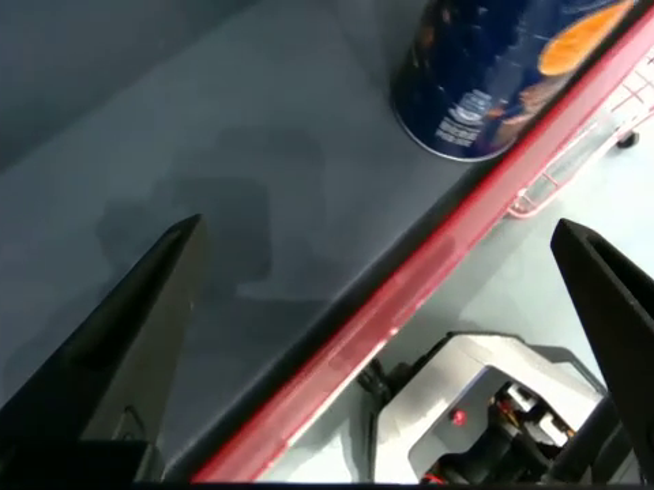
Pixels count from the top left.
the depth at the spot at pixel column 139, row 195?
Roughly 20.0 cm
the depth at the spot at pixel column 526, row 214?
Roughly 123.1 cm
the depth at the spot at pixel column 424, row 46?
Roughly 17.3 cm
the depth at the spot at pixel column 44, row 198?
Roughly 19.7 cm
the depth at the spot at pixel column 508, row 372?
Roughly 93.6 cm
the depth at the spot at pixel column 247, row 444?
Roughly 17.8 cm
